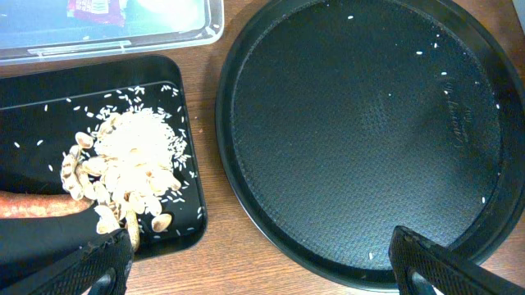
- sideways alignment to the flat black tray at <49, 115>: 22.0 centimetres left.
- forward distance from fingertips along the approach axis to the flat black tray at <49, 115>: 18.9 centimetres.
- lateral correction for the carrot at <34, 203>: 20.6 centimetres left.
